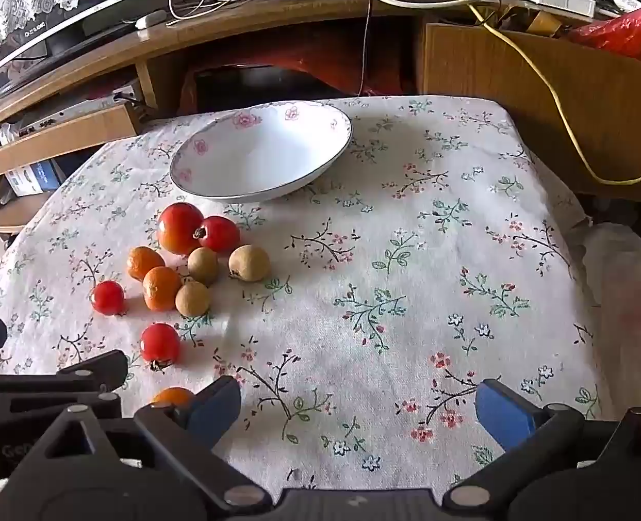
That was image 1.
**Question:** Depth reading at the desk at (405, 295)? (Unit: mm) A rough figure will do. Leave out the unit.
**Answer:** 253

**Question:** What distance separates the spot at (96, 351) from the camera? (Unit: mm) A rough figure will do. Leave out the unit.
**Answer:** 258

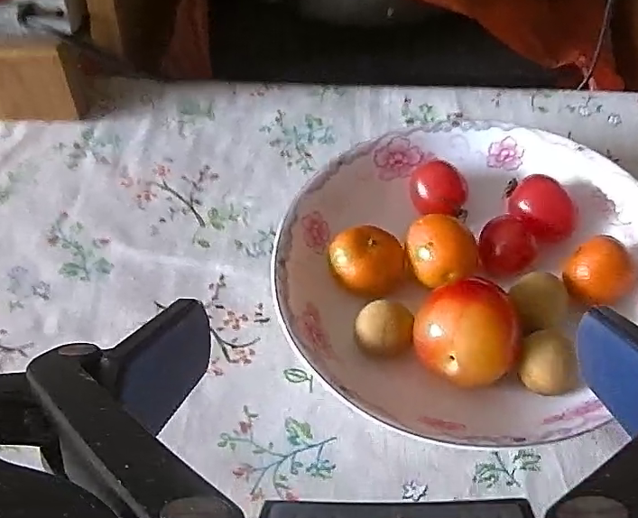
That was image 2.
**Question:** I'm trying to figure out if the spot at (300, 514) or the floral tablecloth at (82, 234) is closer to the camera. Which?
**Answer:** spot at (300, 514)

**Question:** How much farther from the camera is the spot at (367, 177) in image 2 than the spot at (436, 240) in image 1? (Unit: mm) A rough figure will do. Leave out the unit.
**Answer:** 55

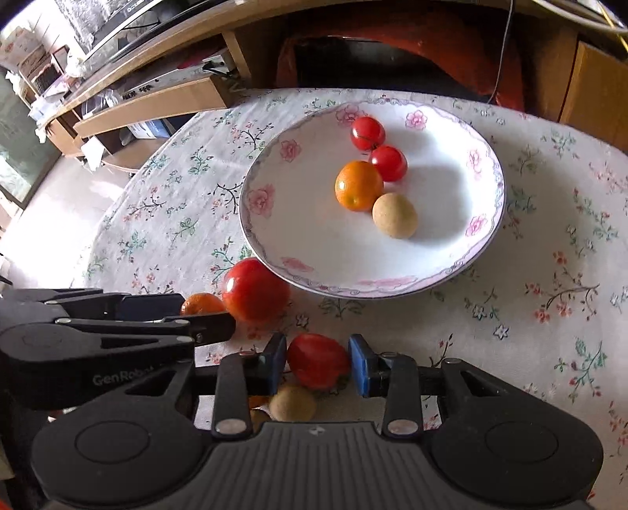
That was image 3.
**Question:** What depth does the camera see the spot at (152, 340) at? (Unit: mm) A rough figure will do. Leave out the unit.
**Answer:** 108

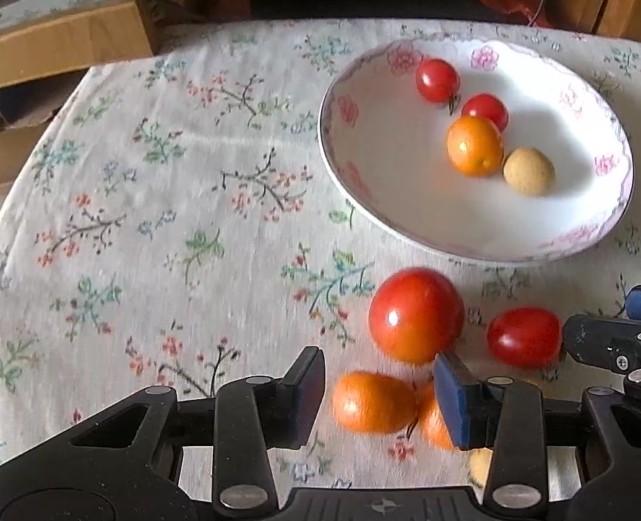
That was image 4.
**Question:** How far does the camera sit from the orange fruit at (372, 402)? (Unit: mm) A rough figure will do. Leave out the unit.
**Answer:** 176

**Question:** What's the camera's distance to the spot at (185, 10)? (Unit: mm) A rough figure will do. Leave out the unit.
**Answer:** 367

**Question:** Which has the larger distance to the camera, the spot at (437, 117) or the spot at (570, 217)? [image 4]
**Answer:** spot at (437, 117)

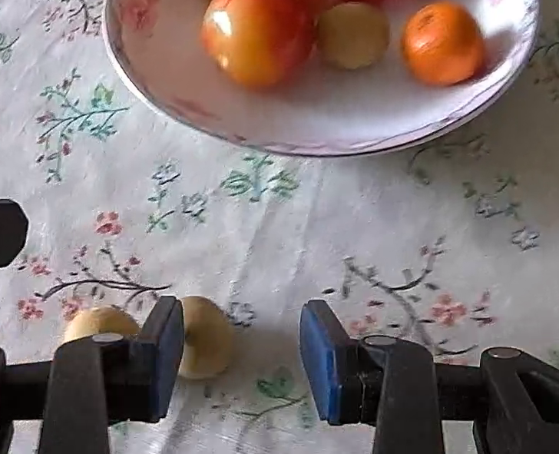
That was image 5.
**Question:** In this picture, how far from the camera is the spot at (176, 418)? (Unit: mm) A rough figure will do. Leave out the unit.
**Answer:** 184

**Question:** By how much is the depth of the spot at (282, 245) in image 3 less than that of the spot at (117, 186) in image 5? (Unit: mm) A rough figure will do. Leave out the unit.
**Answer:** 32

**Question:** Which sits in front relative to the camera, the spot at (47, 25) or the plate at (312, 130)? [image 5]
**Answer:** plate at (312, 130)

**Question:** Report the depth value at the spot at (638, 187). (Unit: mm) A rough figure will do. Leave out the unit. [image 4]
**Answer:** 249

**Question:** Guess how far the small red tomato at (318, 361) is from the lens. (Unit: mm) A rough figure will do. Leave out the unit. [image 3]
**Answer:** 129

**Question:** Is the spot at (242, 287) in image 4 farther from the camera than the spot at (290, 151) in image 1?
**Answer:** No.

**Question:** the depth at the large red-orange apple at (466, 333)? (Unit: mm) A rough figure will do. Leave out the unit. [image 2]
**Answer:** 254

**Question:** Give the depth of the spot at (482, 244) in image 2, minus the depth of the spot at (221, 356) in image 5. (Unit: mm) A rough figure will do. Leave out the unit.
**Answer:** 126

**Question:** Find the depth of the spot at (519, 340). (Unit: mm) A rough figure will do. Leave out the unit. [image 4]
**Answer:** 190

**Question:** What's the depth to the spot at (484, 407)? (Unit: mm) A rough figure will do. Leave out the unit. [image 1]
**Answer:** 114

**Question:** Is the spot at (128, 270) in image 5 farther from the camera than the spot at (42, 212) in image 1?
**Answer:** No.

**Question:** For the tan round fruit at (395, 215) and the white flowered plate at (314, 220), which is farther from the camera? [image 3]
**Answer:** white flowered plate

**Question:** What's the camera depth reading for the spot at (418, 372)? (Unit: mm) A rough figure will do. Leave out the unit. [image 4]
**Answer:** 210

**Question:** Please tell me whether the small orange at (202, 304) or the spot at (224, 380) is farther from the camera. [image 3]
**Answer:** small orange at (202, 304)

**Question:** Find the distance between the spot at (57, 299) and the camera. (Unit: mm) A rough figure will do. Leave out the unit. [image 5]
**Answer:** 206

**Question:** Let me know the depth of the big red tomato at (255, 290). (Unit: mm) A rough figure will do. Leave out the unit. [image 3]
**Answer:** 166

